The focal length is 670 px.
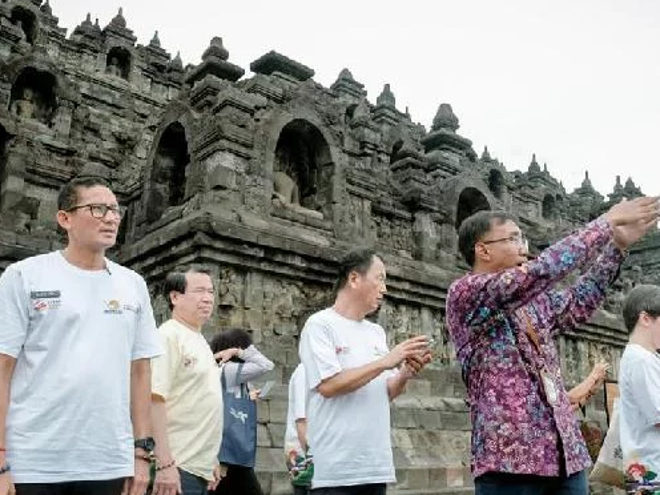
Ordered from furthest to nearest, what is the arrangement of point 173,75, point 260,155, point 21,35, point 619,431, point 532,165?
1. point 532,165
2. point 173,75
3. point 21,35
4. point 260,155
5. point 619,431

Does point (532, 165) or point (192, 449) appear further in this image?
point (532, 165)

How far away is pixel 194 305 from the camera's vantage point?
4177 millimetres

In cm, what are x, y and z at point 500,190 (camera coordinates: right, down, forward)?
(542, -179, 2109)

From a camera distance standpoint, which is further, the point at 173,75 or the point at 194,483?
the point at 173,75

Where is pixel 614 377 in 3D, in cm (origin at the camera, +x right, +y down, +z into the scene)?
(647, 296, 1505)

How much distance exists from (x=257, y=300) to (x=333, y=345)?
18.6 ft

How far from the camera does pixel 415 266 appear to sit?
38.6 ft

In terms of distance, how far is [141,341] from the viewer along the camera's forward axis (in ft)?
9.83

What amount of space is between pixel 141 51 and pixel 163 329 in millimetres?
29145

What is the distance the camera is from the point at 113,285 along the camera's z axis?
2.89 m

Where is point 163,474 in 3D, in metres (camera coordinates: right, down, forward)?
(-0.75, 1.02, 3.02)

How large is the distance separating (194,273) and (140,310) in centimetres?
129

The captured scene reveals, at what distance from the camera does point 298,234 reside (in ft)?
32.6

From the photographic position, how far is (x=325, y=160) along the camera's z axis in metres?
11.5

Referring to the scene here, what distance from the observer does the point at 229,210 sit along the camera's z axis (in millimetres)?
9262

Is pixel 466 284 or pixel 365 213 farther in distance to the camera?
pixel 365 213

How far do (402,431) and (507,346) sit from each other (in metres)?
5.20

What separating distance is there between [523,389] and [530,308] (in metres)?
0.44

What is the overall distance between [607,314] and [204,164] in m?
10.6

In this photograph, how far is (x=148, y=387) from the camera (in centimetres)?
303

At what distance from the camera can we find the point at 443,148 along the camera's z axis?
53.0 ft

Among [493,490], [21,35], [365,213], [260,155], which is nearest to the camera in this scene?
[493,490]
